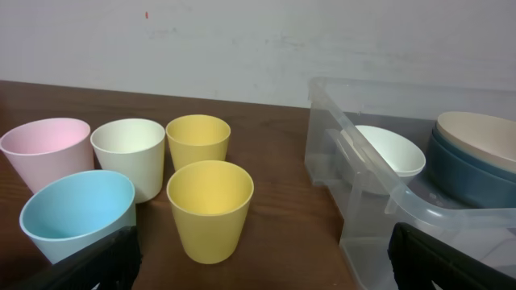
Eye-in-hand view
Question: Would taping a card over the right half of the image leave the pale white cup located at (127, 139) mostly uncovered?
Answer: yes

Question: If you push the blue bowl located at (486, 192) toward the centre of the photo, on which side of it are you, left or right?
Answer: right

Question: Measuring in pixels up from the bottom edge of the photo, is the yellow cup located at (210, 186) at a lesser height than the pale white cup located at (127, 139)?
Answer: yes

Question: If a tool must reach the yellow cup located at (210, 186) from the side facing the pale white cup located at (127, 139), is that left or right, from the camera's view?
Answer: left

